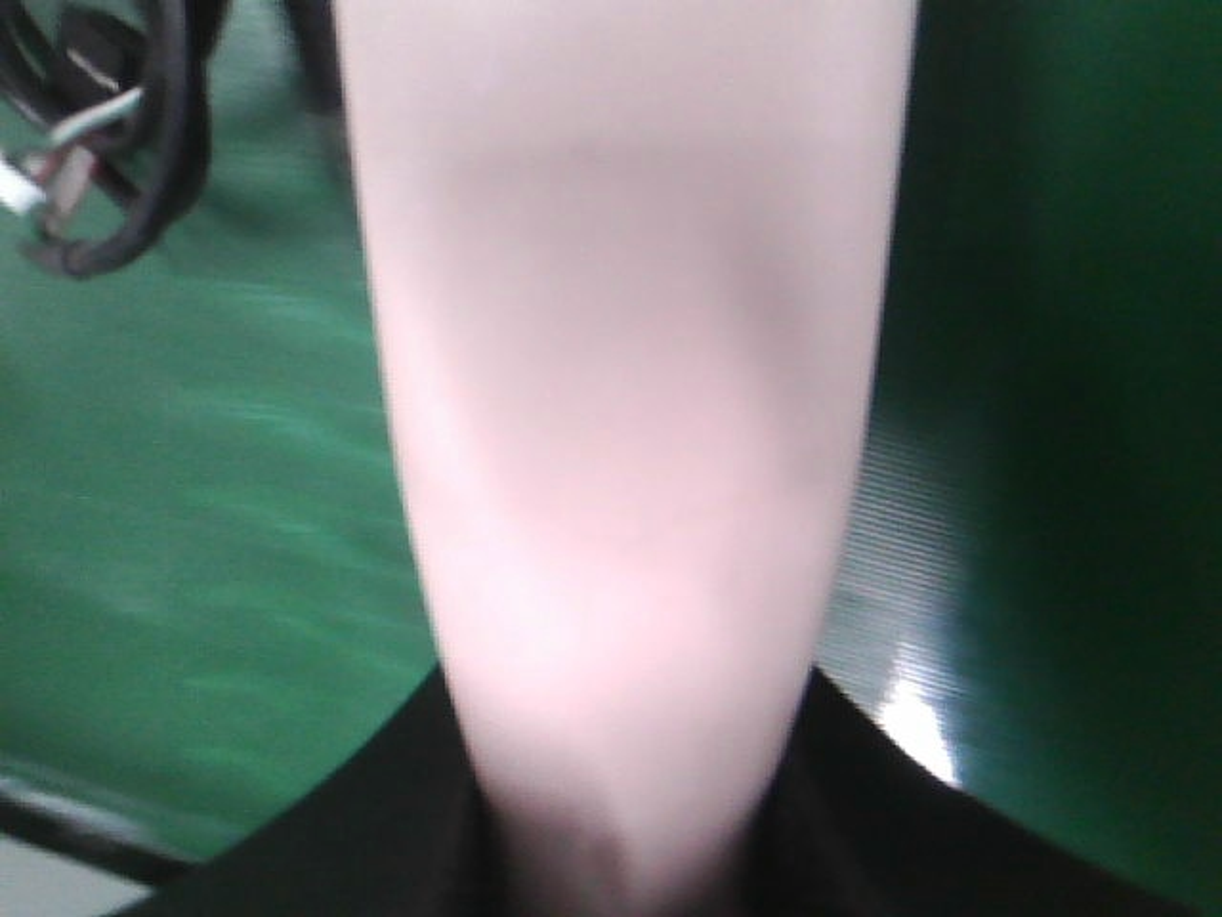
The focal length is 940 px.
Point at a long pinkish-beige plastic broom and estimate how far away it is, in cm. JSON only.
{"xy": [631, 383], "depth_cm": 7.5}
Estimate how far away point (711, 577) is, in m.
0.079
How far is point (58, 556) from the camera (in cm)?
17.0
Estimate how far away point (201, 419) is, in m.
0.153
